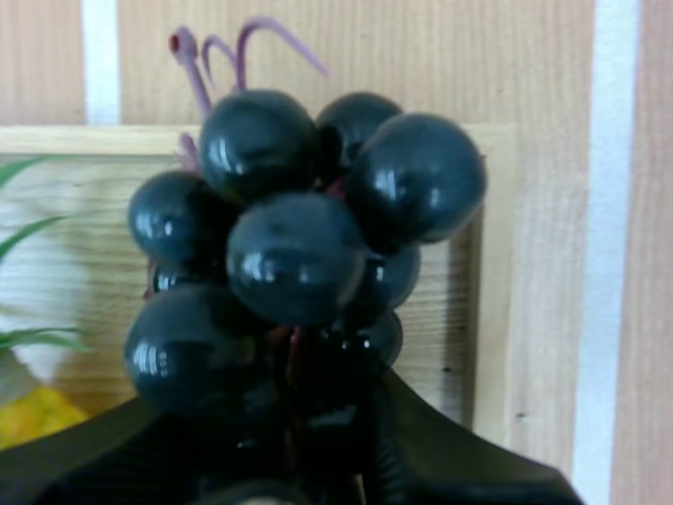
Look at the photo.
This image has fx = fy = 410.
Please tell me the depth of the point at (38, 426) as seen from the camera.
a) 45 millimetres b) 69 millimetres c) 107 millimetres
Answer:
c
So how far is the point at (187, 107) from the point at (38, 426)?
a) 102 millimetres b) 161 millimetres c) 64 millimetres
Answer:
a
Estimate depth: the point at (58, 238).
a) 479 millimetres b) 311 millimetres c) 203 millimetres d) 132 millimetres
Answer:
d
